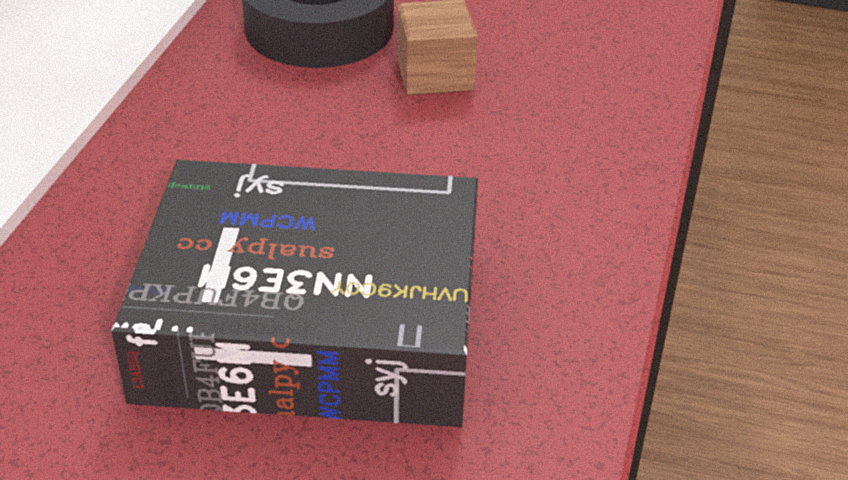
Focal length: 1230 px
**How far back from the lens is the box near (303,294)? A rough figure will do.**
0.32 meters

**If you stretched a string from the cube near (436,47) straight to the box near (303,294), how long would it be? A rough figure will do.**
0.14 meters

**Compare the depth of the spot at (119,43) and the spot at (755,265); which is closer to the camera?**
The spot at (119,43)

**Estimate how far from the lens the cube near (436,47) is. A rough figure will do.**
0.43 meters

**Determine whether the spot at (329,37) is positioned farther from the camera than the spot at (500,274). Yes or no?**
Yes

